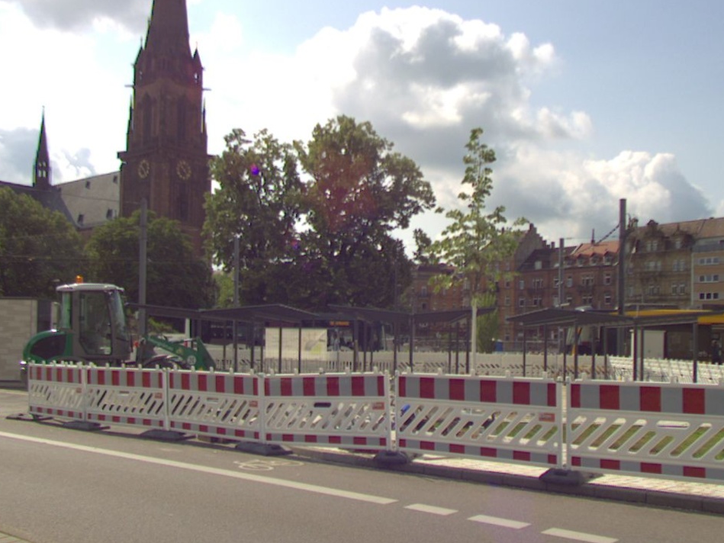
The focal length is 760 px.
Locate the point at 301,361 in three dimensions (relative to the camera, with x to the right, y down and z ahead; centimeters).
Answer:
(-243, 348, 3002)

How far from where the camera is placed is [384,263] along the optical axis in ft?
215

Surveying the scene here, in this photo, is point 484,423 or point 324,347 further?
point 324,347

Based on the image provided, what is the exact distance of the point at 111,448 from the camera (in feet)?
36.5

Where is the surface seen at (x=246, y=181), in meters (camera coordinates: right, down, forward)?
(-10.44, -7.82, 68.40)

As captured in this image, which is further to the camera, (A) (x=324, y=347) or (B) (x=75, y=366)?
(A) (x=324, y=347)

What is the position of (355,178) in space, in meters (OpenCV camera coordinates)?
(-0.55, -7.29, 62.51)

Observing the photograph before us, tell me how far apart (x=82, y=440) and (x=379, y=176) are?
183ft

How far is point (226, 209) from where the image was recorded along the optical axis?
218ft

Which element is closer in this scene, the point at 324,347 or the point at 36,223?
the point at 324,347

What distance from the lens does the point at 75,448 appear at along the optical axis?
10604 mm

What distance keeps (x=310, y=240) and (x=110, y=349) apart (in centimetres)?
4571

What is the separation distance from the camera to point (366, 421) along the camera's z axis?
545 inches

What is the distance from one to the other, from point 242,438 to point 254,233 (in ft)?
181

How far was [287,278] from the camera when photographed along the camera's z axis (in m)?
63.3

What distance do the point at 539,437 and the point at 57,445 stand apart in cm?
858

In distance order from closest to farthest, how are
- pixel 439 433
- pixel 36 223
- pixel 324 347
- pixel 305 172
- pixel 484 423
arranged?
pixel 439 433, pixel 484 423, pixel 324 347, pixel 305 172, pixel 36 223

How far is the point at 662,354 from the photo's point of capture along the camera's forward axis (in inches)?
1114

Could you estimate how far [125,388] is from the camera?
488 inches

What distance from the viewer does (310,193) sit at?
216 ft

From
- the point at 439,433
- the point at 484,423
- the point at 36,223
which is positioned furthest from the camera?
the point at 36,223

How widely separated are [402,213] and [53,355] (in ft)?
165

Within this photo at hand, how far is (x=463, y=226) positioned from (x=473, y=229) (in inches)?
8.4
